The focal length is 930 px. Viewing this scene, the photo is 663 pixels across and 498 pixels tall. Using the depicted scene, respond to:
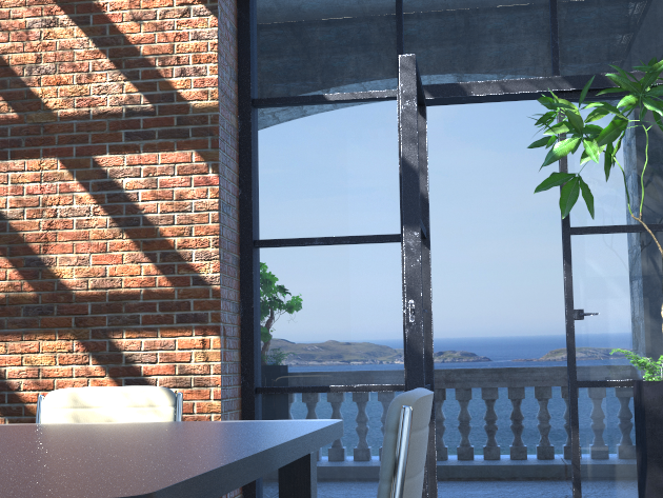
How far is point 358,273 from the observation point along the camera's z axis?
5.25m

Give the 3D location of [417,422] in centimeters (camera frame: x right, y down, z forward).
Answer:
(17, 35, 186)

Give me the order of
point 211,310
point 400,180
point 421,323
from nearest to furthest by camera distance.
point 421,323
point 211,310
point 400,180

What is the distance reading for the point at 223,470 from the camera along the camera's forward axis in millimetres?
1586

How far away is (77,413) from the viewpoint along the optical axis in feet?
11.2

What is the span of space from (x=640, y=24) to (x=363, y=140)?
5.42ft

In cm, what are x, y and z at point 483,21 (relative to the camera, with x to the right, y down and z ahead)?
(86, -128, 530)

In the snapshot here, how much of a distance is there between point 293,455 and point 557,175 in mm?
3166

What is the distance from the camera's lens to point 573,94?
513 cm

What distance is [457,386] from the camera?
8.35 metres

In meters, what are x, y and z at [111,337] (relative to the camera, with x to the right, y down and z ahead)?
(-1.16, 0.47, 4.94)

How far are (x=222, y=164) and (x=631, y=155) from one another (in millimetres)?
2224

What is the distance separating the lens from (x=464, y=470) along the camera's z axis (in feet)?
25.7

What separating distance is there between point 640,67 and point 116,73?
8.95 ft

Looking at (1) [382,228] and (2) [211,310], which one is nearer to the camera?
(2) [211,310]

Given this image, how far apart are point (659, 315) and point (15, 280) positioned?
11.4ft

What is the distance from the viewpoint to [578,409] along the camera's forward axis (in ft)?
16.3

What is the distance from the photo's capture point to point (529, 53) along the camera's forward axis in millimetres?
5238

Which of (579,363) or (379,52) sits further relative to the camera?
(379,52)

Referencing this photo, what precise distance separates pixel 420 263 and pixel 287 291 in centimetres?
117

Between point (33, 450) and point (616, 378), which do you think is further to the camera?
point (616, 378)

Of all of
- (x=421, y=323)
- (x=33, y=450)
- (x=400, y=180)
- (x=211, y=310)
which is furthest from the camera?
(x=400, y=180)

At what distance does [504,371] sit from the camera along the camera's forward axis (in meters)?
8.27
